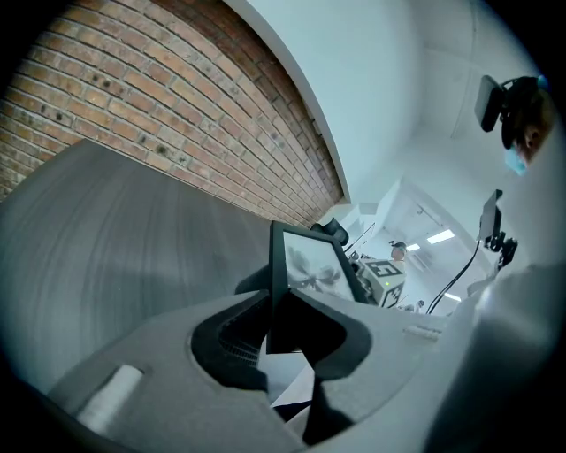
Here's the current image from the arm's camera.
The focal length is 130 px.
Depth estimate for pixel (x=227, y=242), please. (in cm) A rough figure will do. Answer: around 49 cm
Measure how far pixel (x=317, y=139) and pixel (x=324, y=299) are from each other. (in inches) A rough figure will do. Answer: around 38 in
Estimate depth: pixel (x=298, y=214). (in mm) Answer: around 1274 mm
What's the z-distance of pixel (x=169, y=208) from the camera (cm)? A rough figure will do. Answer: around 37 cm
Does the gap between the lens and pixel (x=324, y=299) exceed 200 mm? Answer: no
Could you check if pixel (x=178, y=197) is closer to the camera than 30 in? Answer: yes
